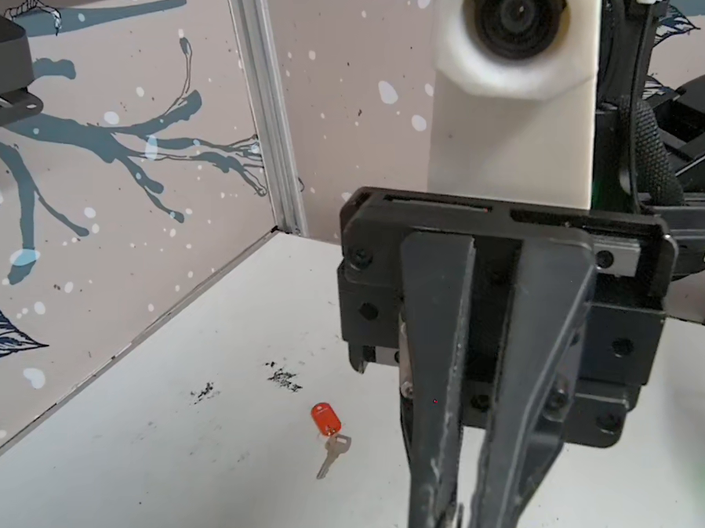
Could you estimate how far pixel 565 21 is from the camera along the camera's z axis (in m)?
0.10

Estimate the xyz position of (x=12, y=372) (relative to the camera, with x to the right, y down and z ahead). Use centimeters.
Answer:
(-37.6, 11.7, 67.3)

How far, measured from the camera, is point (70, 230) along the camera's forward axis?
2.324 ft

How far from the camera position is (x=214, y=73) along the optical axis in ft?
2.75

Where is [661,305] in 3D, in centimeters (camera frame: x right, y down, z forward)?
(9.2, 1.1, 14.4)

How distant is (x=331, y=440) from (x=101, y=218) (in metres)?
0.40

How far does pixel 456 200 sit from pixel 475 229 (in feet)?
0.06

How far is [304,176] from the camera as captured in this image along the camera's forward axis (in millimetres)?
968

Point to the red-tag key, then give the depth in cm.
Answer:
(325, 422), 59.7 cm

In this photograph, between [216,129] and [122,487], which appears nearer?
[122,487]

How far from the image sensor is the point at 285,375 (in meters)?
0.67

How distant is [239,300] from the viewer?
2.670ft

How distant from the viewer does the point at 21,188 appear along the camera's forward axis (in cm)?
65.6

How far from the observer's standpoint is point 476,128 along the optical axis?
0.466 ft

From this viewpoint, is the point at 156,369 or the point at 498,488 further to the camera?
the point at 156,369

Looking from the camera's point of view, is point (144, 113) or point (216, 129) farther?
point (216, 129)

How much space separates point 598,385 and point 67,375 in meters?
0.72

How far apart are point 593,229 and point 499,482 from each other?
8.4 centimetres
